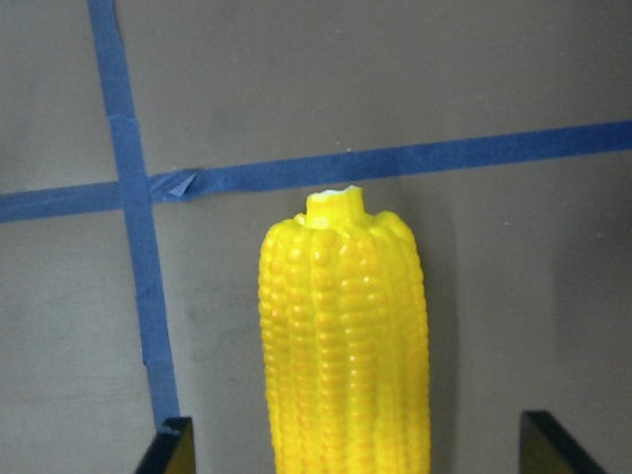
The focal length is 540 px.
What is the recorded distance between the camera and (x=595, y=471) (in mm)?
112

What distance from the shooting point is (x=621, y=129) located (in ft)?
0.59

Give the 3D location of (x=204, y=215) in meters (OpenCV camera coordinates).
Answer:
(-0.039, -0.008, 0.187)

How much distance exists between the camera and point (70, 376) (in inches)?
7.71

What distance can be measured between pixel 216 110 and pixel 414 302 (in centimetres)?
9.2

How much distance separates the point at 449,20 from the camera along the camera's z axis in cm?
17.7

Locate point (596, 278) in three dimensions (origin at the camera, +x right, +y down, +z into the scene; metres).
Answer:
(0.098, 0.014, 0.187)

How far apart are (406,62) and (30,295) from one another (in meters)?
0.16

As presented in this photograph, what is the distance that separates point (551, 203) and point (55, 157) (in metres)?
0.17

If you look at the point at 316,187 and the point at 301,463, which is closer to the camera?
the point at 301,463

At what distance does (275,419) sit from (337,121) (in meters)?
0.10

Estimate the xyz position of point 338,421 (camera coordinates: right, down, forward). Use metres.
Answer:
(0.006, 0.051, 0.148)

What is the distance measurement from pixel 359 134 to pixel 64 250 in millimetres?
112

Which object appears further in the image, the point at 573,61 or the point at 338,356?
the point at 573,61

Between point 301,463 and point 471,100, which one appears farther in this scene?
point 471,100

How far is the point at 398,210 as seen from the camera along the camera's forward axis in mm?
185

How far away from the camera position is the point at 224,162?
18.4 cm

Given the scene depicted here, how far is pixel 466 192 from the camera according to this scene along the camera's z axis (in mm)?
184

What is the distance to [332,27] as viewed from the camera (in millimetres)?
178

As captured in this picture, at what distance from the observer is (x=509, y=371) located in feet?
0.63

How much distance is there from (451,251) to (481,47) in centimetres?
6.9
